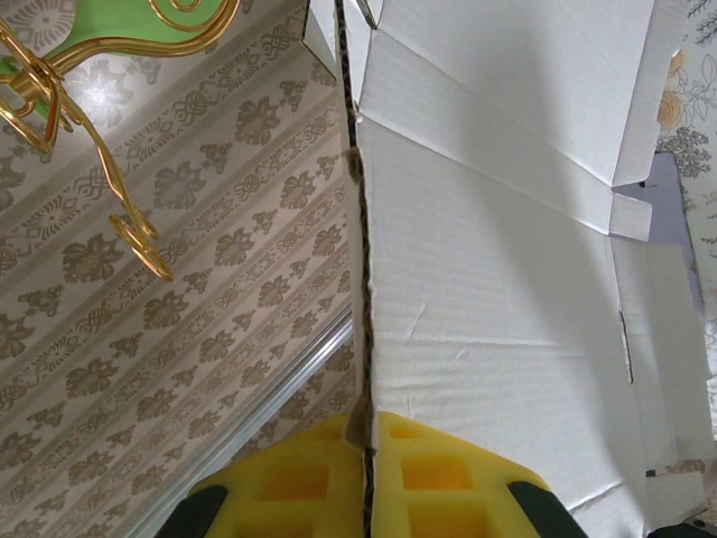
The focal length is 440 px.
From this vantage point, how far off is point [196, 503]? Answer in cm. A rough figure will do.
It's about 6 cm away.
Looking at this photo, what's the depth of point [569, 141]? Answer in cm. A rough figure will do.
Estimated at 23 cm.
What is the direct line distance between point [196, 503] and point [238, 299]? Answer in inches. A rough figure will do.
About 28 in.
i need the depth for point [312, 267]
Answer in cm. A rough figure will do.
Point [312, 267] sits about 82 cm away.
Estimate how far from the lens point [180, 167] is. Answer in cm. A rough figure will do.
Its depth is about 54 cm.
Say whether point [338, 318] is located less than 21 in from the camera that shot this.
no
